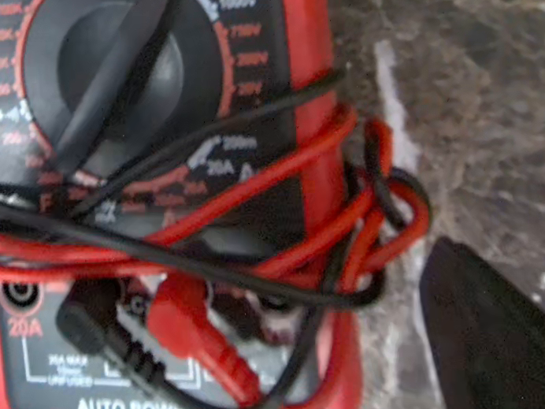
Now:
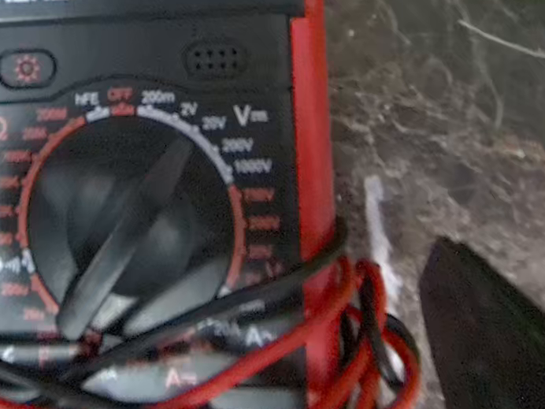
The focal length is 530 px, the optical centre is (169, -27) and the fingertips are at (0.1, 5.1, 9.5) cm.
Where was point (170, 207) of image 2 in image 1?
[155, 47]
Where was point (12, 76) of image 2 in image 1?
out of view
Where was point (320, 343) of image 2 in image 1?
[318, 183]
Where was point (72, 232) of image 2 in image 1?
[63, 79]
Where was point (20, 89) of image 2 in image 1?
out of view
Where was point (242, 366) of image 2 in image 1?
[234, 193]
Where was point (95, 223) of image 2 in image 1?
[84, 68]
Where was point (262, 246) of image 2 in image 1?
[251, 81]
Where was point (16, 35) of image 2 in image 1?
out of view
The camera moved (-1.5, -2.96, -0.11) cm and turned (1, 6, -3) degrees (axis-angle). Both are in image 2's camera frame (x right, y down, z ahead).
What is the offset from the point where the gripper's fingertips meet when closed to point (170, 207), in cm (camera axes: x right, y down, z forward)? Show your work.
Same point in image 1: (155, 47)
Lens distortion: small
Corrected for the turn = (155, 47) rotated by (-1, -6, 3) degrees = (95, 55)
Disparity in y = 55 − 207 = -152 px
Pixels from centre = 55 − (-27) = 82 px
Depth = (focal length × move down − pixels from centre × move ahead) / disparity = (530 × (-2.96) − 82 × (-0.11)) / (-152) = (-1568.8 − (-9.02)) / (-152) = -1559.78 / (-152) = 10.3 cm
Right of the camera ≈ 0.0 cm
Down from the camera ≈ 4.2 cm
From the fingertips = (right, down, depth) − fingertips = (0.0, 4.2, 10.3) − (0.1, 5.1, 9.5) = (-0.1, -0.9, 0.8) cm
Between the fingers? maybe
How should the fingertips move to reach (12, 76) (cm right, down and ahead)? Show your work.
Same point in image 1: out of view, so can't triangulate
Depth by eye ≈ 11.2 cm
Right of the camera ≈ -3.3 cm
Down from the camera ≈ 2.0 cm
From the fingertips = (right, down, depth) − fingertips = (-3.3, 2.0, 11.2) − (0.1, 5.1, 9.5) = (-3.4, -3.1, 1.7) cm
Between the fingers? no
